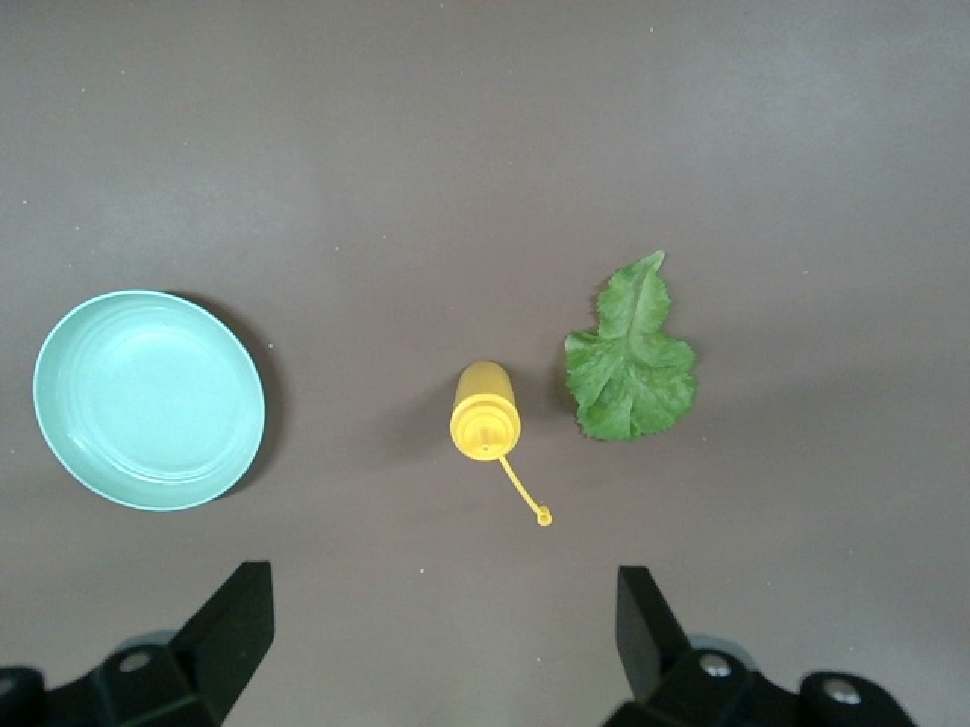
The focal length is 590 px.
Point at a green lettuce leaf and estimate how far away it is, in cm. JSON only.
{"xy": [629, 361], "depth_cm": 52.0}
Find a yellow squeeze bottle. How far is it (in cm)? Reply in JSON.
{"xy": [485, 409], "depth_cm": 38.7}
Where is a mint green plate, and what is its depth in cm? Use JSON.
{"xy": [150, 400], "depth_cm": 52.5}
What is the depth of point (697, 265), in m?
0.513
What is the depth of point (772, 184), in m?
0.500
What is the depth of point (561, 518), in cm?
55.9
